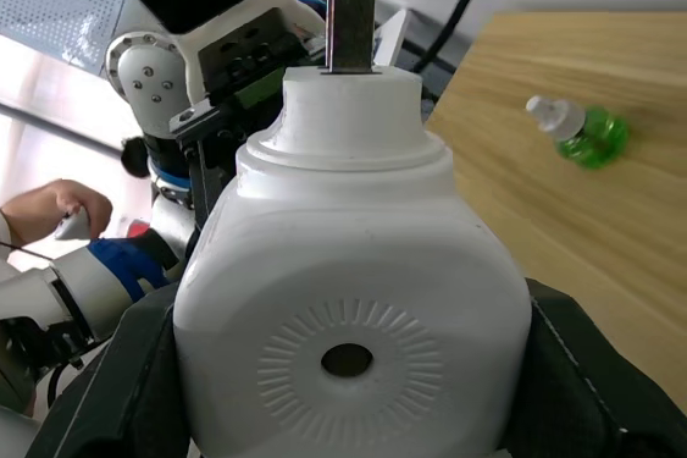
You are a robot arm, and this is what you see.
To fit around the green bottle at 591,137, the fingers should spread 1.6 inches.
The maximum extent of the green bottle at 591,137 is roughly 3.2 inches.
